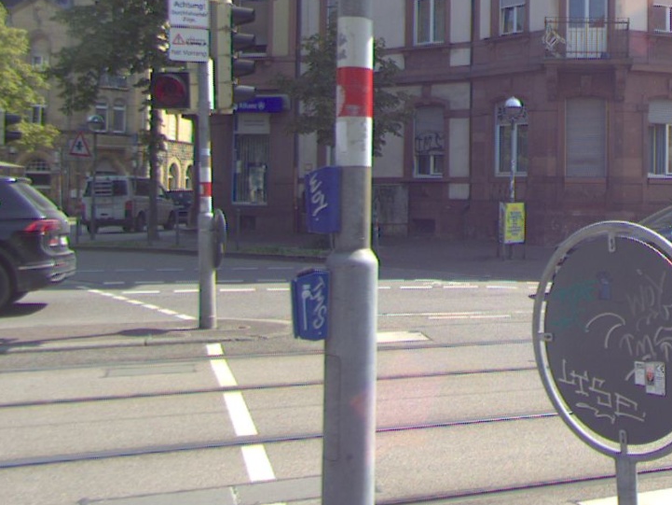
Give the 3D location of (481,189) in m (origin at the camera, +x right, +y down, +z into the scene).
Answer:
(4.00, -1.62, 25.28)

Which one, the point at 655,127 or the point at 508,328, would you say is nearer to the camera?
the point at 508,328

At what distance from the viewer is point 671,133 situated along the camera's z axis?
23.9m

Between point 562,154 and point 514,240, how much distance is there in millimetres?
4029

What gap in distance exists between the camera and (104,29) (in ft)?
89.4

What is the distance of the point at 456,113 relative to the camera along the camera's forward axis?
26136 mm

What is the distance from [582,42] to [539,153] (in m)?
3.06

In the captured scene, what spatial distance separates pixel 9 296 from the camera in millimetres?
12023

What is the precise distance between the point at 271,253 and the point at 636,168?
30.8 ft

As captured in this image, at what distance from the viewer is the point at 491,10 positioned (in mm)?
24833

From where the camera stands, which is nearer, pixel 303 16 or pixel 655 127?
pixel 655 127

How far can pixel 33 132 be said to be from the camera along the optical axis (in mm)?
53292

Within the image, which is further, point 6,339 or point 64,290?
point 64,290

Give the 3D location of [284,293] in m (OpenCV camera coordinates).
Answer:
(-0.72, 0.58, 14.89)

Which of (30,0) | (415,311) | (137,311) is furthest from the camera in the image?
(30,0)

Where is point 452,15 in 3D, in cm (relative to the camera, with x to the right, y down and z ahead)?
(327, -653, 2605)

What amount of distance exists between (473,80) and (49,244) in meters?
15.8

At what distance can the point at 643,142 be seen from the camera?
23972 millimetres

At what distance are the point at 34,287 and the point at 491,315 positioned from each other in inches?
210

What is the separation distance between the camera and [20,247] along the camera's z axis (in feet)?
38.9

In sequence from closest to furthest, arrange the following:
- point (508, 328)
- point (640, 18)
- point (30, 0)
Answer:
1. point (508, 328)
2. point (640, 18)
3. point (30, 0)

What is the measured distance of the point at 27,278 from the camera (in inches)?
476

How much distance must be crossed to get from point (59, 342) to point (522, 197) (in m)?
16.0
